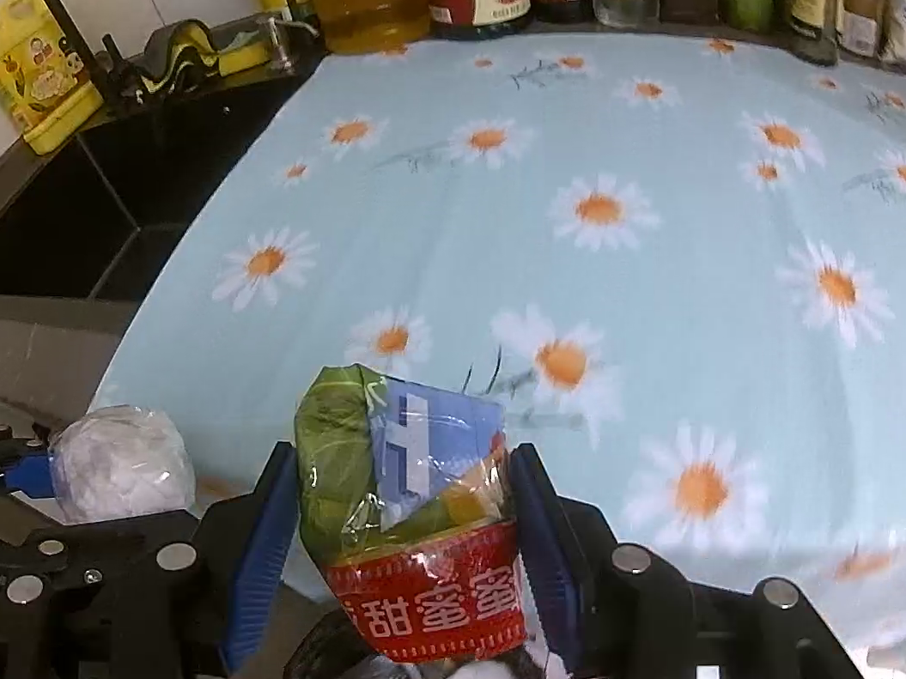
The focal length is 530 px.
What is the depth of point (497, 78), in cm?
37.1
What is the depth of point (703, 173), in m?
0.255
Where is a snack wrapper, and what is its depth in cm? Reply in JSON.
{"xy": [408, 530], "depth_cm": 10.0}
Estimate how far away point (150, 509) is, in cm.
14.0
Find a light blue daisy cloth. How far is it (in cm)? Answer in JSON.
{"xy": [775, 309], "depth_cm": 19.2}
